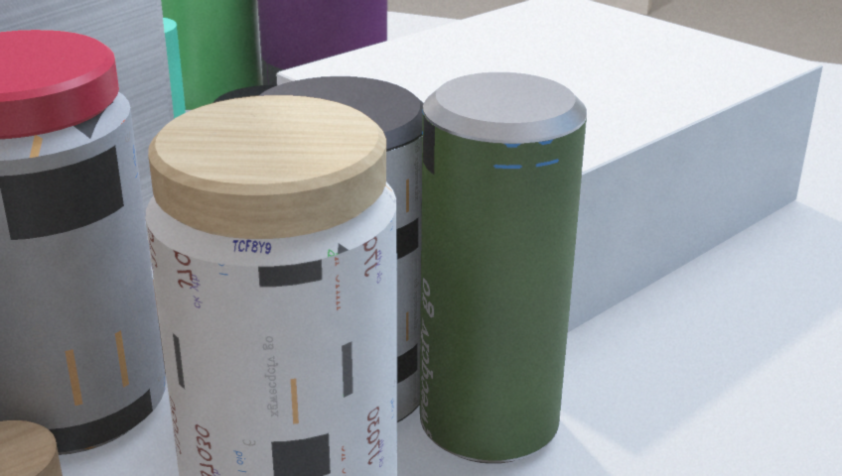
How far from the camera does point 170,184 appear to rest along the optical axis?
26.2 centimetres

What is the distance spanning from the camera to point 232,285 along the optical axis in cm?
26.4

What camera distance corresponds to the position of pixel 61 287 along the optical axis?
0.355 metres

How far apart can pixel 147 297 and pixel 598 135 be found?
20.1 centimetres

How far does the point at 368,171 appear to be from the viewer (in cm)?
26.9

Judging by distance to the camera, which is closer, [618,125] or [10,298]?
[10,298]

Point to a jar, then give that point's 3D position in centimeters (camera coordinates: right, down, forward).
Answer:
[276,288], at (-3.6, 1.2, 26.4)

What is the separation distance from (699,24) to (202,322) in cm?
371.5

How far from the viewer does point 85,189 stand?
1.137ft

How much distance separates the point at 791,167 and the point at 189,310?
0.387 m

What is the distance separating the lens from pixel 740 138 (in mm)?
510

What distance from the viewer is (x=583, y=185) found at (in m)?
0.432

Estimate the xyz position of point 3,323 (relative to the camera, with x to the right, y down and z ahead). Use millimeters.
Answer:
(-139, 29, 358)

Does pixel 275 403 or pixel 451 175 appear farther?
pixel 451 175

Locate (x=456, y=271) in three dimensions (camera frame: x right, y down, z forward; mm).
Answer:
(12, 11, 352)

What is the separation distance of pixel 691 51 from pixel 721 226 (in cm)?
9.7

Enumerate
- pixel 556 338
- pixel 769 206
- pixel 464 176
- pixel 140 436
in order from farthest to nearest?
pixel 769 206
pixel 140 436
pixel 556 338
pixel 464 176

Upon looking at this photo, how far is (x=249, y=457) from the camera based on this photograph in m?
0.290
